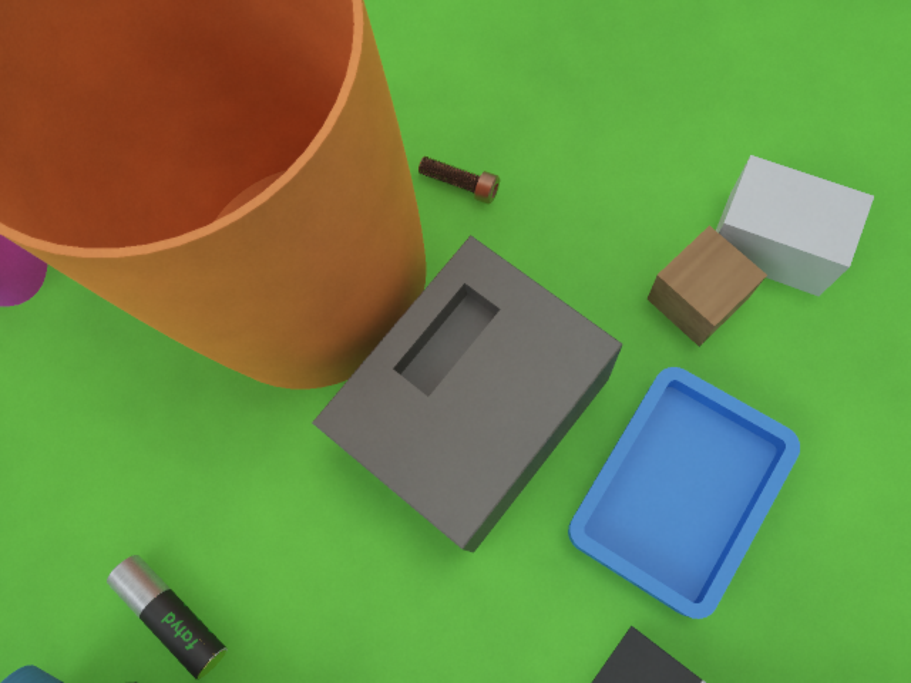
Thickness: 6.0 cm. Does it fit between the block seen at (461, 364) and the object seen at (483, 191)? no
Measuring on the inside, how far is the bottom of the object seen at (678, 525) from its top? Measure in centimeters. roughly 1.1 cm
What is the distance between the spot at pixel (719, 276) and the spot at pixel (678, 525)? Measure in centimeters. roughly 9.1 cm
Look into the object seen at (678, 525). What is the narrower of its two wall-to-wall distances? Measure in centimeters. roughly 4.6 cm
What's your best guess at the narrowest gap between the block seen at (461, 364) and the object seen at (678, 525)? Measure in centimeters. roughly 1.5 cm
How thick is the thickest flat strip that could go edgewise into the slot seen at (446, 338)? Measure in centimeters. roughly 1.5 cm
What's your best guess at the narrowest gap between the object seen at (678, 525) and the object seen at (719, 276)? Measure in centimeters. roughly 1.6 cm
